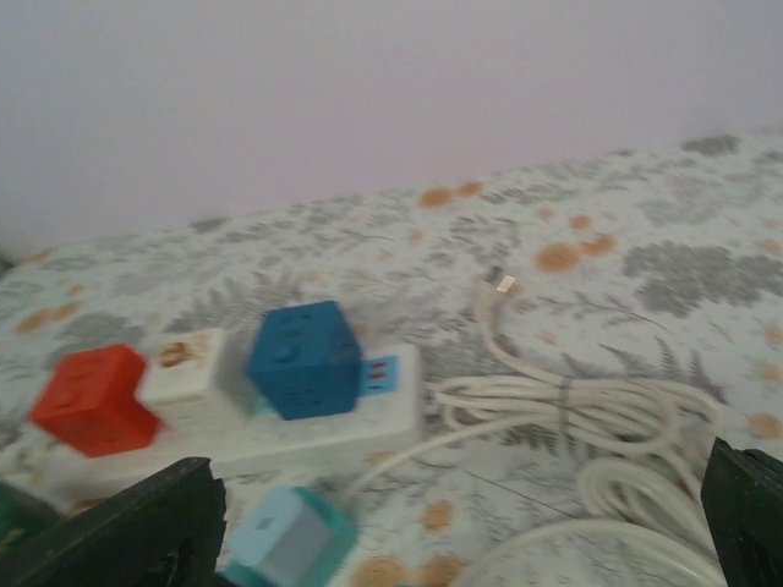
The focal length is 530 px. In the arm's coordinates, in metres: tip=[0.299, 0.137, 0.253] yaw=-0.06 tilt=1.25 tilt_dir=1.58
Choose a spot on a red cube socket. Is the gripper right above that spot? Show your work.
Red cube socket: pixel (88, 410)
Where the gripper would land: below the image
Error right in the image ≈ -0.310 m
Error up in the image ≈ 0.157 m
Image right, in the arm's axes = (cos(yaw), sin(yaw)) = (cos(-0.06), sin(-0.06)) = (0.998, -0.060)
Image up, in the arm's axes = (-sin(yaw), cos(yaw)) = (0.060, 0.998)
Move = error right × image right + error up × image up = -0.310 × (0.998, -0.060) + 0.157 × (0.060, 0.998) = (-0.300, 0.175) m
New position = tip + move = (0.299, 0.137) + (-0.300, 0.175) = (-0.001, 0.312) m
Length of the move = √((-0.300)² + 0.175²) = 0.347 m
Lined up (within 0.02 m)? 0.347 ≥ 0.02, so no
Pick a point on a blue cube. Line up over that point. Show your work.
Blue cube: pixel (304, 360)
Where the gripper would land: below the image
Error right in the image ≈ -0.146 m
Error up in the image ≈ 0.171 m
Image right, in the arm's axes = (cos(yaw), sin(yaw)) = (cos(-0.06), sin(-0.06)) = (0.998, -0.060)
Image up, in the arm's axes = (-sin(yaw), cos(yaw)) = (0.060, 0.998)
Move = error right × image right + error up × image up = -0.146 × (0.998, -0.060) + 0.171 × (0.060, 0.998) = (-0.135, 0.179) m
New position = tip + move = (0.299, 0.137) + (-0.135, 0.179) = (0.164, 0.316) m
Length of the move = √((-0.135)² + 0.179²) = 0.224 m
Lined up to begin with (within 0.02 m)? 0.224 ≥ 0.02, so no
